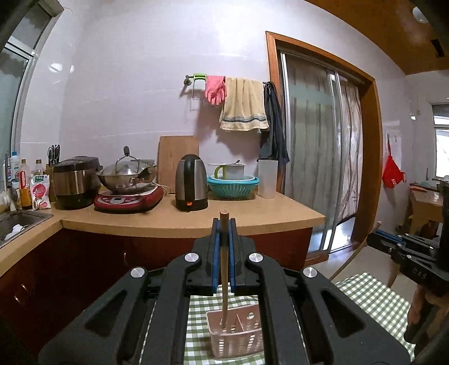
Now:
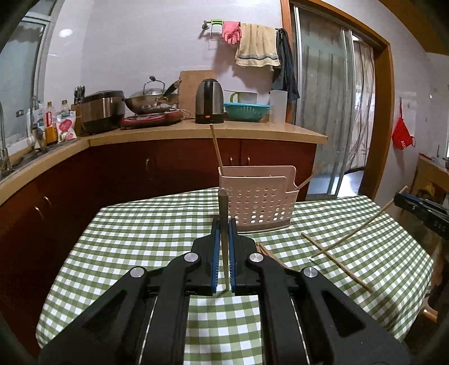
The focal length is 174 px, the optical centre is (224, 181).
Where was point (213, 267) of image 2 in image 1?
on the gripper
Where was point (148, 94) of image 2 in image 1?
[122, 173]
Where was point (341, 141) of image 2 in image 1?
[332, 195]
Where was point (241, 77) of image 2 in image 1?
[226, 143]
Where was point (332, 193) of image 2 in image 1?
[325, 248]
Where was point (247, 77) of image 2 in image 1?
[232, 142]
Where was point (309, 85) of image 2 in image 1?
[297, 141]
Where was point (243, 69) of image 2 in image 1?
[228, 133]
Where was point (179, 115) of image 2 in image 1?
[158, 196]
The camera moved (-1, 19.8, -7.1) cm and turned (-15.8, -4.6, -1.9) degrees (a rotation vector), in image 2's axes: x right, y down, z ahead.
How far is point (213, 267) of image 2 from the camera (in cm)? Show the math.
In image 1: it moves with the camera, so can't triangulate
Depth by eye ≈ 7.4 cm
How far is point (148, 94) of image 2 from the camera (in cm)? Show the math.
In image 1: (122, 173)
Lens distortion: too large to triangulate
Depth by eye ≈ 72.0 cm
